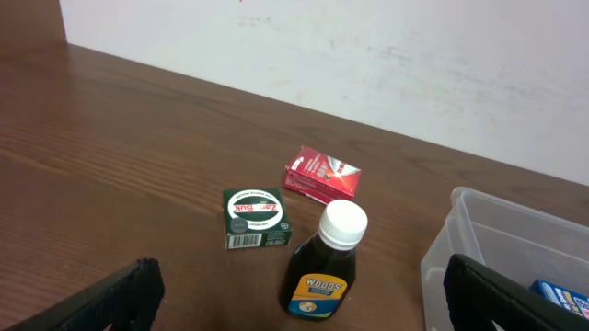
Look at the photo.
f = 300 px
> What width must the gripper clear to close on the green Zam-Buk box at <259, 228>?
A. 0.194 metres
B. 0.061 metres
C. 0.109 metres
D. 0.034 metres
B. 0.061 metres
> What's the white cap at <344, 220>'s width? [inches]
1.1 inches.
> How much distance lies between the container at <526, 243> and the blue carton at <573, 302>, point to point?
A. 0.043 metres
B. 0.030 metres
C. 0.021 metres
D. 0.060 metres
D. 0.060 metres
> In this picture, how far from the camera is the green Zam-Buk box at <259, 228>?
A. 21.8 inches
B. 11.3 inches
B. 11.3 inches
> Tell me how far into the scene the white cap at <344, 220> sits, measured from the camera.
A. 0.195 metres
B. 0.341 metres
A. 0.195 metres
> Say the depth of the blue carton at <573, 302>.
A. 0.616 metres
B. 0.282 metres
B. 0.282 metres
